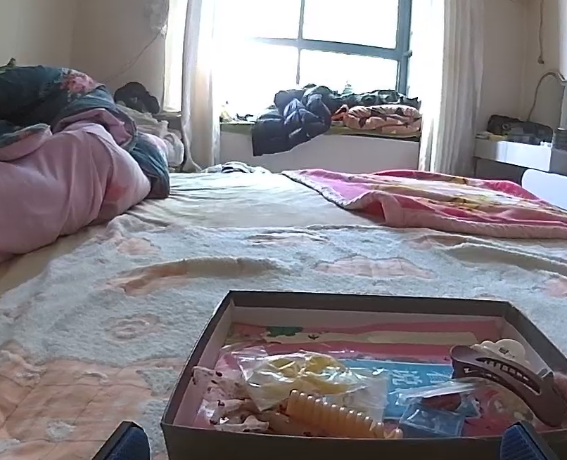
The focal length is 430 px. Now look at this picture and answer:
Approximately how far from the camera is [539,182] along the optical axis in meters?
2.169

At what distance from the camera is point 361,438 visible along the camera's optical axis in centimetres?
21.1

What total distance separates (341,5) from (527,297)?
11.124 ft

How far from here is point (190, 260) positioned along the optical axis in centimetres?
61.3

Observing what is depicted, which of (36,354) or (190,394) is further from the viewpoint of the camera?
(36,354)

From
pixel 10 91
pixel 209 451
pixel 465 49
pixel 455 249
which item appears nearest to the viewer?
pixel 209 451

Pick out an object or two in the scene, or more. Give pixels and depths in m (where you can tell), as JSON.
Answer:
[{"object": "orange comb clip", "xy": [341, 417], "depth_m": 0.243}, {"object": "pink blanket", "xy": [436, 199]}, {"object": "clear bag", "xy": [302, 378]}]

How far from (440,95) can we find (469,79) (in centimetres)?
29.5

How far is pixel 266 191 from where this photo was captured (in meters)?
1.324

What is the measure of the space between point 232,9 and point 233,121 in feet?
3.438

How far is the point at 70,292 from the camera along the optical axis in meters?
0.522

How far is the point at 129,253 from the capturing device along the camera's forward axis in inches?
27.25

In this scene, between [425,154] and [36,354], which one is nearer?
[36,354]

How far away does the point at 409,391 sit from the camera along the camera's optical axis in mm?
312

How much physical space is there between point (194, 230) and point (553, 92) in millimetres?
2893

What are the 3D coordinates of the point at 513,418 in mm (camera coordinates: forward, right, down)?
(251, 161, 127)

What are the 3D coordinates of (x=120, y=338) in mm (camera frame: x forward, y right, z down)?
(417, -170, 106)

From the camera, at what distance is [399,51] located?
3387mm
